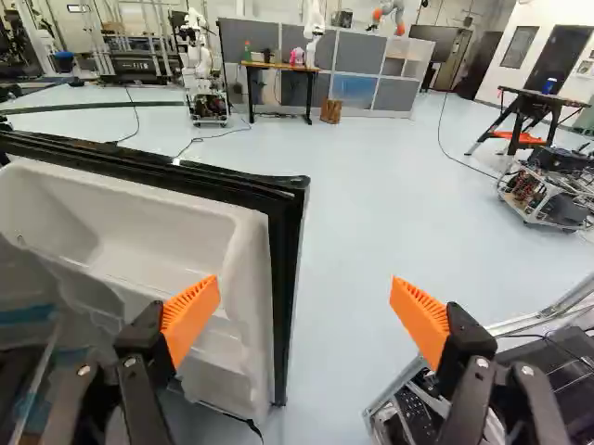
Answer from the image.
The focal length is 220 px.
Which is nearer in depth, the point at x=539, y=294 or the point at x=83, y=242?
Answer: point at x=83, y=242
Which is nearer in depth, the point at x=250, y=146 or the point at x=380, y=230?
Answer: point at x=380, y=230
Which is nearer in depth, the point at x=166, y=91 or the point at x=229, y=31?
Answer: point at x=229, y=31
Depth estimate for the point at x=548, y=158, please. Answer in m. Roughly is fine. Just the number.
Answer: 1.6
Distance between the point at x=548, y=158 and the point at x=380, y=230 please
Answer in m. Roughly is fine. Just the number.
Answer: 1.5
